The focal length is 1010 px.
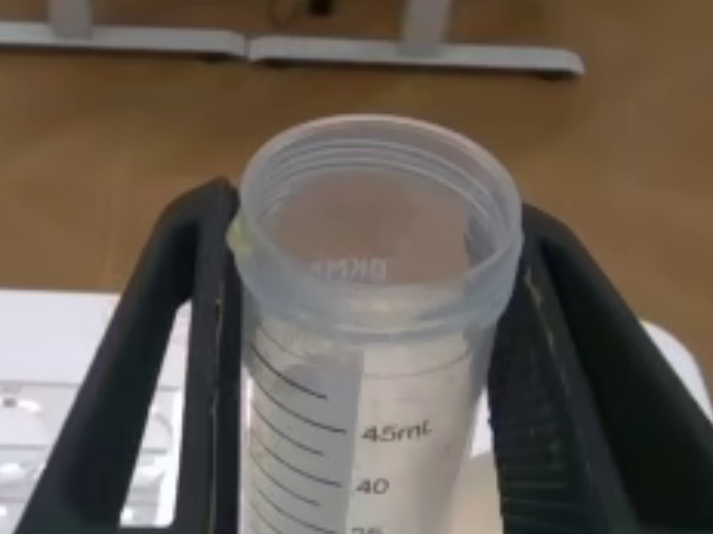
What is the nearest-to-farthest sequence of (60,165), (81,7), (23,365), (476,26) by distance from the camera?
1. (23,365)
2. (60,165)
3. (81,7)
4. (476,26)

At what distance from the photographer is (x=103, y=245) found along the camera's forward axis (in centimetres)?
141.1

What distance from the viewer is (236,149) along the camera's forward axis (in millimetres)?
1585

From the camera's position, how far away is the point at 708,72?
6.120 ft

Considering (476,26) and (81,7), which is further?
(476,26)

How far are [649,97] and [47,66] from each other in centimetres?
104.5

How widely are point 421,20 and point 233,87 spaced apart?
33.5 cm

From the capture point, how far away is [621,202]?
1589 millimetres

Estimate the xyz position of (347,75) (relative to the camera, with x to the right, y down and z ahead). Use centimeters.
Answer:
(-1.9, -33.1, 174.2)

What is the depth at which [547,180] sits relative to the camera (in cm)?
160.7

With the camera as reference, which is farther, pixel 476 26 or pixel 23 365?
pixel 476 26

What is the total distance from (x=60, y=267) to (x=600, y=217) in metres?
0.809

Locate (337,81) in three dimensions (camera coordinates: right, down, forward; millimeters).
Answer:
(-35, -319, 1732)

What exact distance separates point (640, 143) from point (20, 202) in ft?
3.292

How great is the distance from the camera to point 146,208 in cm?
147.1

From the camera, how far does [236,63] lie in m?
1.739

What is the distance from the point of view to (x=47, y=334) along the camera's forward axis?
1.306 ft
